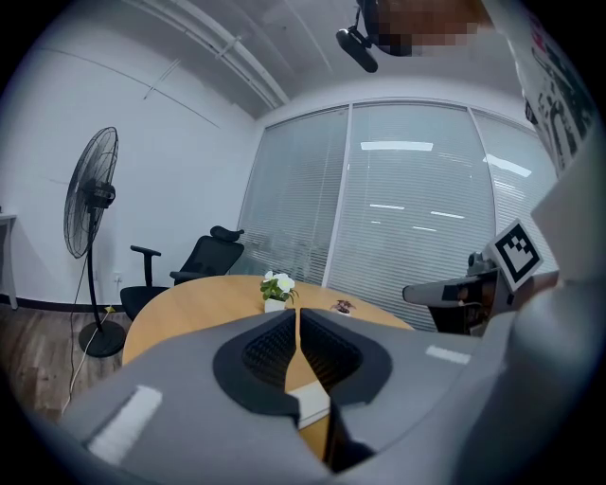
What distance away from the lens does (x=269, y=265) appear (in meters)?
1.269

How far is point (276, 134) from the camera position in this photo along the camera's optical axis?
1.452 m

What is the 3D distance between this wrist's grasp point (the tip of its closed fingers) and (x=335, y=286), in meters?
0.918

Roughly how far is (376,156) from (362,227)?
1.846 feet

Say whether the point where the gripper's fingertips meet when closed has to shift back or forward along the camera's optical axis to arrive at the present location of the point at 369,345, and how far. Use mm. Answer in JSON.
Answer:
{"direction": "back", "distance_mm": 56}

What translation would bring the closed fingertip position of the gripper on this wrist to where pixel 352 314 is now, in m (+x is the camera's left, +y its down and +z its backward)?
(-0.225, 0.276, -0.459)

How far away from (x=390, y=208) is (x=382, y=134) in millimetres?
637

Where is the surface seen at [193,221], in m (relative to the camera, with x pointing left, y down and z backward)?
(1.100, -0.200, -1.278)

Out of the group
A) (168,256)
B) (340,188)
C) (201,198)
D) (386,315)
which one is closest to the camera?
(386,315)

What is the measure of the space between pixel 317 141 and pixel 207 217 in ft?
4.489

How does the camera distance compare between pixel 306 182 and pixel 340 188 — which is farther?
pixel 306 182

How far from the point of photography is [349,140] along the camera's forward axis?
3.313ft

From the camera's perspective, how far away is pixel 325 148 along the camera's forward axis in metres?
1.133

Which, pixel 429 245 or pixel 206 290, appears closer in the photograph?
pixel 206 290

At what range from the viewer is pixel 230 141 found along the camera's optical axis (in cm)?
145.2

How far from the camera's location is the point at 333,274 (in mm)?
972

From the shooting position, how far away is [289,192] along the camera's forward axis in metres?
1.258

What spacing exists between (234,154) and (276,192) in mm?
861

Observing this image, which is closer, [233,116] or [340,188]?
[340,188]

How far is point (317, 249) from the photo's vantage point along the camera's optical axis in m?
1.065

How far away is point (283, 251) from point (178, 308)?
917mm

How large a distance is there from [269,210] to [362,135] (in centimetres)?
105.9

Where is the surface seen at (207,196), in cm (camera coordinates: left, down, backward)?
(99.7, -47.7, -136.0)

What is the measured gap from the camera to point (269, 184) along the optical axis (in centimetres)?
138.9

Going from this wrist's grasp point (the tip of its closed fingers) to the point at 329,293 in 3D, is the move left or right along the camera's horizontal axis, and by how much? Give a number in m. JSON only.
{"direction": "right", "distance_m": 0.180}

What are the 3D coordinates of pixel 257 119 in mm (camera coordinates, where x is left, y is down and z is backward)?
(630, -1780, -1691)

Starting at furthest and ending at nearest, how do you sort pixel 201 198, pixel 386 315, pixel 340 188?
pixel 201 198
pixel 340 188
pixel 386 315
